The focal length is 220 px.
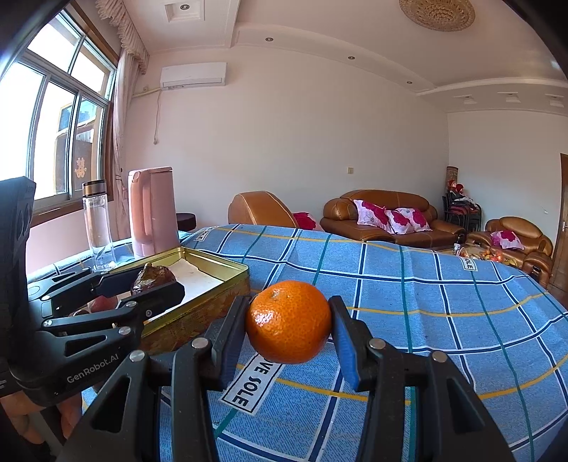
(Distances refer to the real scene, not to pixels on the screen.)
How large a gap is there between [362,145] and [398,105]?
3.838ft

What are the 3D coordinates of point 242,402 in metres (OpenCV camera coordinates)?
(-0.039, 0.142, 0.155)

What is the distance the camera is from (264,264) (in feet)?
1.363

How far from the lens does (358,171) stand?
112.02 inches

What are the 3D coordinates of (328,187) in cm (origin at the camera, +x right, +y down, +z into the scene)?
(56.3, -75.4, 279.8)

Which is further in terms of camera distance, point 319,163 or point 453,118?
point 453,118

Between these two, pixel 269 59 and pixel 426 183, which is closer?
pixel 269 59

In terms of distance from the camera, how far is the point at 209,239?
1.675 ft

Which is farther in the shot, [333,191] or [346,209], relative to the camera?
[333,191]

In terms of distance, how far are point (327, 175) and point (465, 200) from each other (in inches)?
98.11

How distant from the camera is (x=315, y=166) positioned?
2671 mm

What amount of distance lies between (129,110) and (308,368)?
304.3cm

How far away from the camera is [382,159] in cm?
289.8

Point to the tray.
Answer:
(213,284)

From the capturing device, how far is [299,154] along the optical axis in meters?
2.572

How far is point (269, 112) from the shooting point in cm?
231.0

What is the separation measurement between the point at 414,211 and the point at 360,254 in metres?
2.816

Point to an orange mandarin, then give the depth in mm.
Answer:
(288, 321), 94 mm

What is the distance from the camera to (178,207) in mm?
2345
